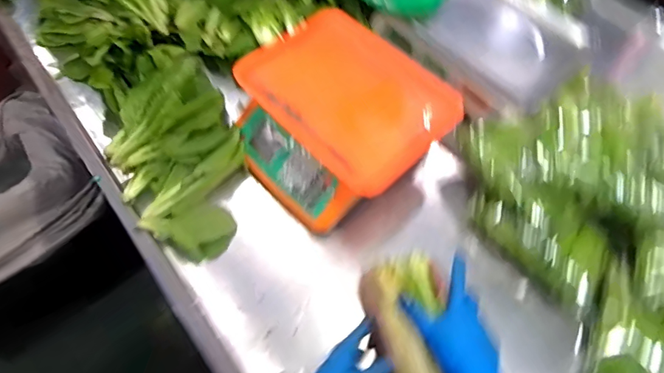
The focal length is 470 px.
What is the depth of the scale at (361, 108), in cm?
73.9
